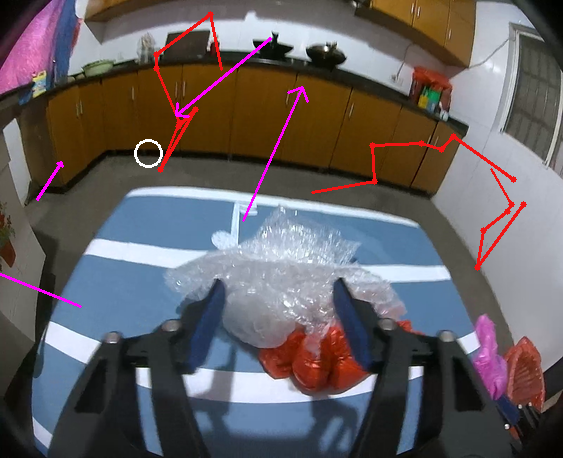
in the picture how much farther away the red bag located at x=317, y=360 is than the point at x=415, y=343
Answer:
Around 0.067 m, I think.
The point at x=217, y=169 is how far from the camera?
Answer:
That's 1.423 m.
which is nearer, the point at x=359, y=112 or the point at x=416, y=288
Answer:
The point at x=416, y=288 is nearer the lens.
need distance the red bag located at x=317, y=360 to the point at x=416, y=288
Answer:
Close to 0.203 m.
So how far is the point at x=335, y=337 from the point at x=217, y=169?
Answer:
1.465 m
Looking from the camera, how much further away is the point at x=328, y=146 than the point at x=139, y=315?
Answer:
It's 1.282 m farther away.
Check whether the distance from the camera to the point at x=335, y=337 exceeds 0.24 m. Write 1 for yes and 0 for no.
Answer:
0
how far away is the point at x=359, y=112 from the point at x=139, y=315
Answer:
They're about 1.577 m apart.
